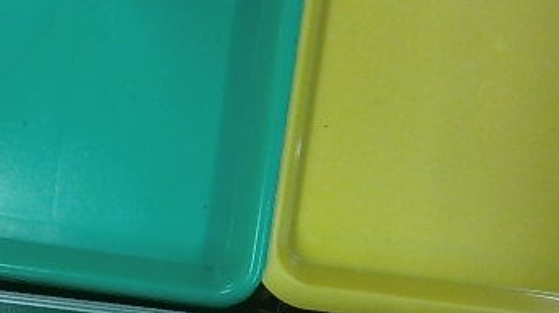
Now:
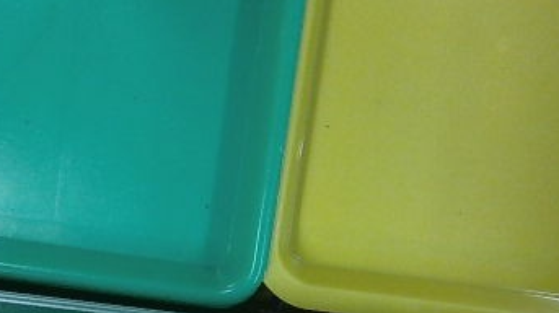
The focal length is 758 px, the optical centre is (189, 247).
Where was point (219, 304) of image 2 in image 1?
[218, 303]
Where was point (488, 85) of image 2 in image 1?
[486, 84]
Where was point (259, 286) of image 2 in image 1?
[258, 285]
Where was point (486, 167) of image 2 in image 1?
[484, 166]
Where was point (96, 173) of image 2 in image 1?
[95, 173]
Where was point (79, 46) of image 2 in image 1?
[77, 46]
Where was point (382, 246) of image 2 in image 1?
[380, 246]
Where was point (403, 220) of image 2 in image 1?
[401, 220]
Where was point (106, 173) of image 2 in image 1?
[105, 173]
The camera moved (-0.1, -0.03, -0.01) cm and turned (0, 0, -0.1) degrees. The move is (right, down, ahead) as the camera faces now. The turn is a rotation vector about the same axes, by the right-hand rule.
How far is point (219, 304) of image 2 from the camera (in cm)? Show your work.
Match in image 1: (218, 303)
Lens distortion: small
With the camera's turn undone = (218, 303) rotated by (0, 0, 0.1) degrees = (218, 303)
Parallax in x = 218 − 219 = -1 px, too small to triangulate
Depth ≈ 43.0 cm
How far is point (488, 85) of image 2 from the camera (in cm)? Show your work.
Match in image 1: (486, 84)
Lens distortion: small
With the camera's turn undone = (486, 84) rotated by (0, 0, 0.1) degrees = (486, 85)
Parallax in x = 486 − 488 = -2 px, too small to triangulate
Depth ≈ 44.9 cm
